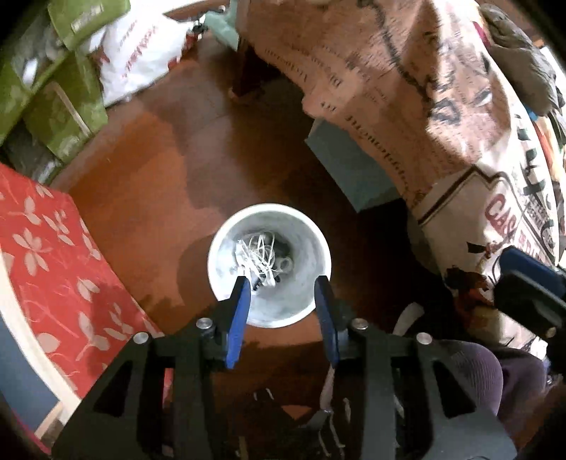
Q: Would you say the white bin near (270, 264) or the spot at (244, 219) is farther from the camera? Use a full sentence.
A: Ranking the white bin near (270, 264) and the spot at (244, 219) by depth, the farther comes out as the white bin near (270, 264).
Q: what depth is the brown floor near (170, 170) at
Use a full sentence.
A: The brown floor near (170, 170) is at a depth of 18.1 inches.
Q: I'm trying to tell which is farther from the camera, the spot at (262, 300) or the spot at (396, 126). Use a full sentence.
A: Checking the spot at (262, 300) against the spot at (396, 126), the farther from the camera turns out to be the spot at (262, 300).
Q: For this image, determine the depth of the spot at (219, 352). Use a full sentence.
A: The distance from the camera to the spot at (219, 352) comes out to 2.5 inches.
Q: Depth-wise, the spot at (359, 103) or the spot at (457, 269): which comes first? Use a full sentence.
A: Comparing the spot at (359, 103) and the spot at (457, 269), the smaller distance from the camera belongs to the spot at (359, 103).
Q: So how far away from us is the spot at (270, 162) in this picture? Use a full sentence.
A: The depth of the spot at (270, 162) is 20.6 inches.
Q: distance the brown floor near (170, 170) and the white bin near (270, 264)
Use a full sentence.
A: A string stretched from the brown floor near (170, 170) to the white bin near (270, 264) would measure 13.0 inches.
